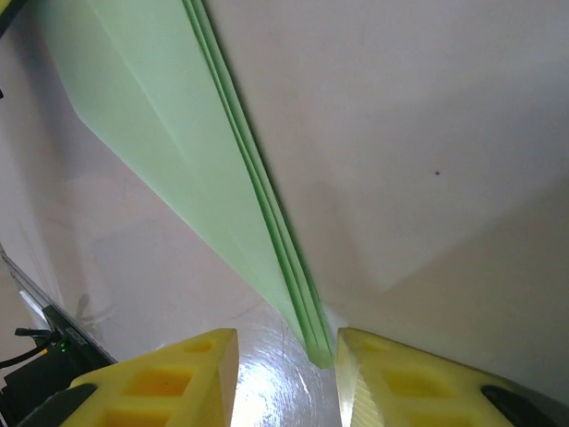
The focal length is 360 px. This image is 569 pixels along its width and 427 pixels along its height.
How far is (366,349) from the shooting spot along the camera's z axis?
0.078 meters

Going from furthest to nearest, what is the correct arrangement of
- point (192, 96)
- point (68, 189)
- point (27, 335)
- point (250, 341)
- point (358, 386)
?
point (27, 335) → point (68, 189) → point (250, 341) → point (192, 96) → point (358, 386)

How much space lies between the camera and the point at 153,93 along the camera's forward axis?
10.5 centimetres

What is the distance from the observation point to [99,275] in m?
0.226

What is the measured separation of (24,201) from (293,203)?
0.988 feet

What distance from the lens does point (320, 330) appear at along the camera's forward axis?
94mm

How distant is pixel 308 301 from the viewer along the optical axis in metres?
0.092

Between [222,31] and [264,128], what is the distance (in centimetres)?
2.2

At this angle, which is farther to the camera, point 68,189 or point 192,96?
point 68,189

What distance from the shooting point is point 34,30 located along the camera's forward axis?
14.6 cm

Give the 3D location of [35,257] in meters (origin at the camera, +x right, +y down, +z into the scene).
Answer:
(-0.256, 0.045, 0.368)

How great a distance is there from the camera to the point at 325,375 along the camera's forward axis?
10.3 cm

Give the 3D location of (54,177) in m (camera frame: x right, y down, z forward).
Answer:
(-0.133, -0.021, 0.208)

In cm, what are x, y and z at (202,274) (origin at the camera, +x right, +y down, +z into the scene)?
(-2.9, 2.2, 13.0)

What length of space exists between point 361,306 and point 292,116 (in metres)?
0.045

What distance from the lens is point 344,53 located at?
62 millimetres

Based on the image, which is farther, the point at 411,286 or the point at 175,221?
the point at 175,221

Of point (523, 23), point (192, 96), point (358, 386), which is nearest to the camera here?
point (523, 23)

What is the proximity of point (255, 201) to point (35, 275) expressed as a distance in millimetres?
446

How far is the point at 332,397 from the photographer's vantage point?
4.12 inches

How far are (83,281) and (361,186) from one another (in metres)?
0.258

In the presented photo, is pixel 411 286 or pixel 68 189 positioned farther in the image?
pixel 68 189
